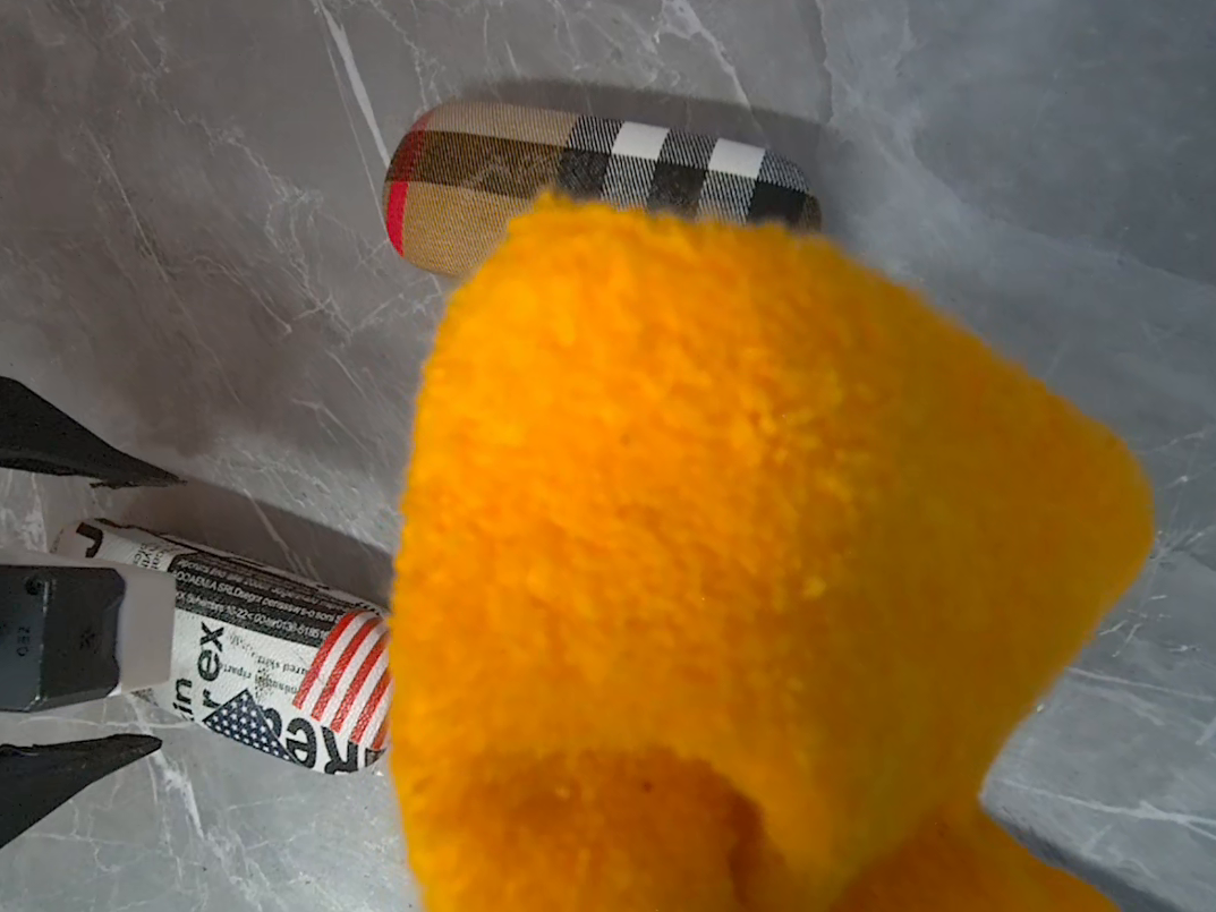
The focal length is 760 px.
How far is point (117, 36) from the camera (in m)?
0.355
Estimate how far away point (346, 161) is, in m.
0.324
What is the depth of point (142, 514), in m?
0.338
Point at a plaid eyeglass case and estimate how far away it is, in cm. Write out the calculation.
Location: (477, 160)
Edge pixels: (385, 199), (762, 149)
Span in the image = sqrt((762 - 385)^2 + (199 - 149)^2) = 380 px
Physical span: about 13.8 cm
Distance from the camera = focal length * physical span / span in the image = 760 * 13.8 / 380 = 27.6 cm
